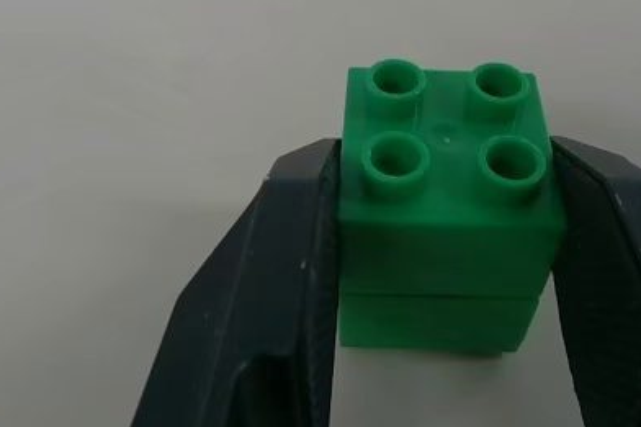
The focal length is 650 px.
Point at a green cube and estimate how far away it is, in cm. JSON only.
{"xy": [443, 198], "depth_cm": 8.8}
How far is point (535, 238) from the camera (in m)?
0.086
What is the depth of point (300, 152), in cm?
8.6
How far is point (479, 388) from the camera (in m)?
0.100
